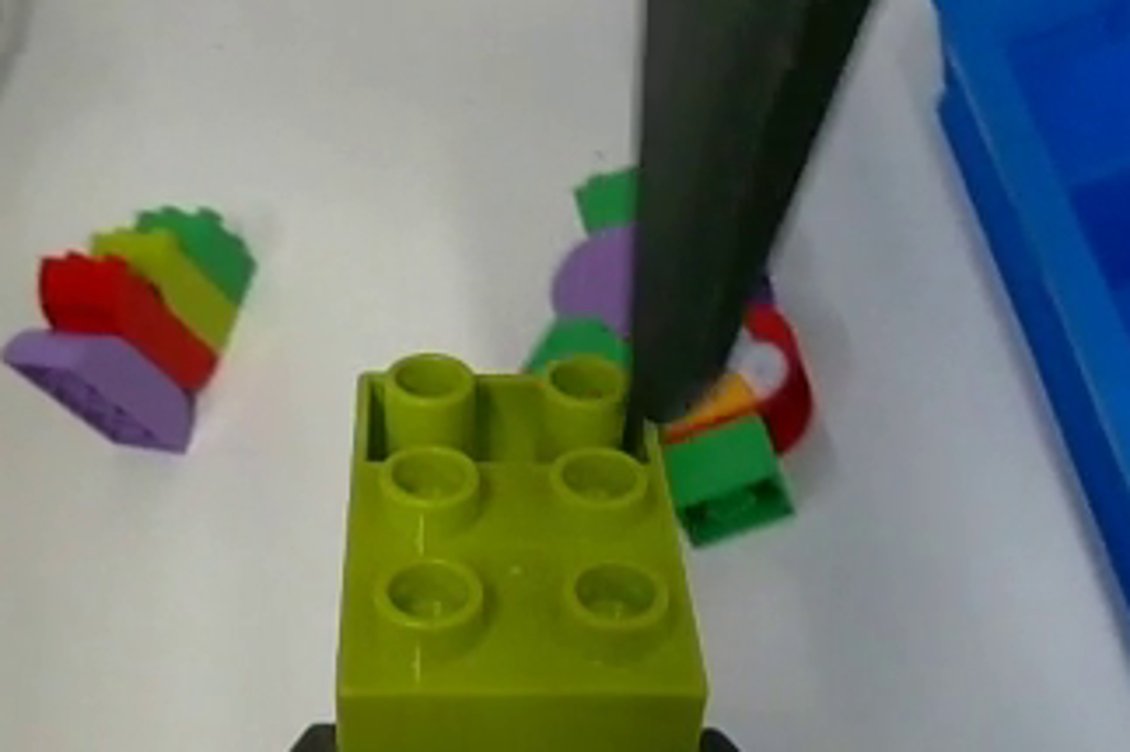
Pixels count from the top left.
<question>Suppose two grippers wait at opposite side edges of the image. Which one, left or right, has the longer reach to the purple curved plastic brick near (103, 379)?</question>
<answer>right</answer>
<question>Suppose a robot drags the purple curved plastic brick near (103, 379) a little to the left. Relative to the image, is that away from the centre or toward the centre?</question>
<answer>away from the centre</answer>
